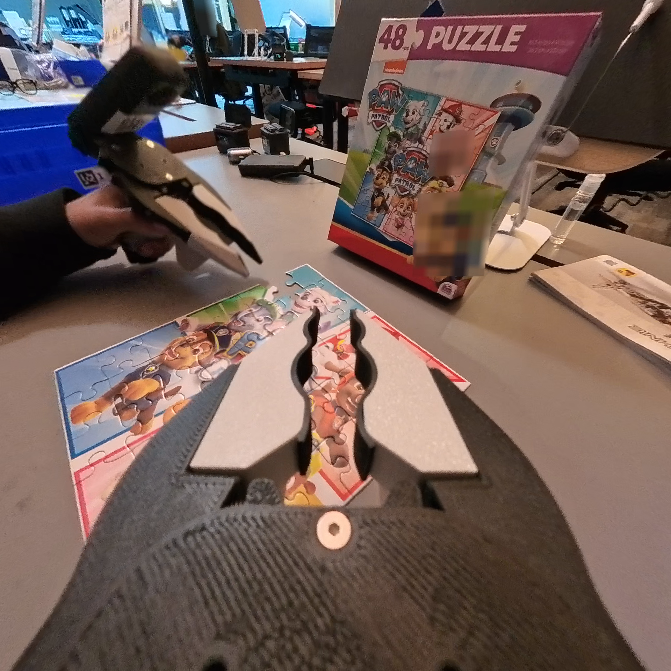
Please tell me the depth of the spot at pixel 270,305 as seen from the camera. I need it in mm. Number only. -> 301
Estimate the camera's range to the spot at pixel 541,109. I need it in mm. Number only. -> 211
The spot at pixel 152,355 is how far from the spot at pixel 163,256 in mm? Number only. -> 176
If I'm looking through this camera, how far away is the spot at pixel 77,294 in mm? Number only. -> 308
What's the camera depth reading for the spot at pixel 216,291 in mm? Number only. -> 316
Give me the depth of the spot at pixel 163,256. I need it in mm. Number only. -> 365
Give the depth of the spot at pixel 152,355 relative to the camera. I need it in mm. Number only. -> 251
